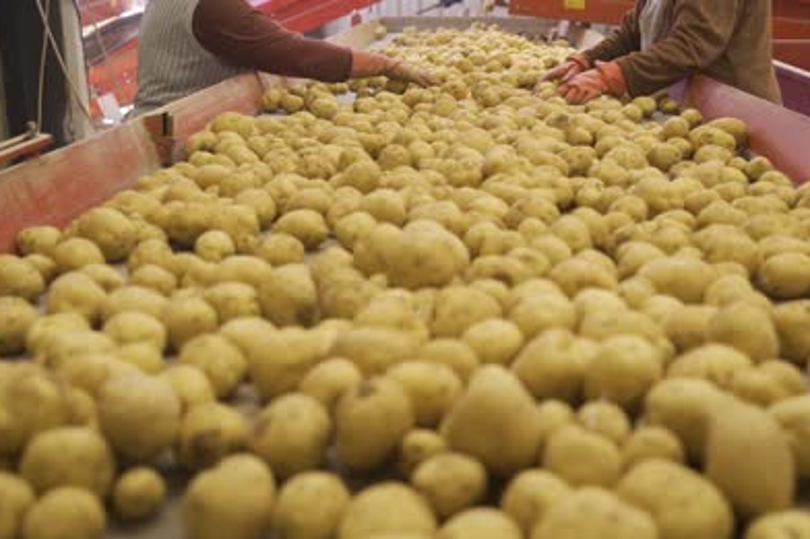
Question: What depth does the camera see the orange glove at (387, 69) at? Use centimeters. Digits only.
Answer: 255.8

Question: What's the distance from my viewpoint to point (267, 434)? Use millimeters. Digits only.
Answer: 1242

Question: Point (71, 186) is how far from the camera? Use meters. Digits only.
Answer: 1.798

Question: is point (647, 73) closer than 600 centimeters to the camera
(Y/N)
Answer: Y

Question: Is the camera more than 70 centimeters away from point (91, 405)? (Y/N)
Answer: Y

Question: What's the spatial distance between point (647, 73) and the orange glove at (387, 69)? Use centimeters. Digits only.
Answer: 51.6

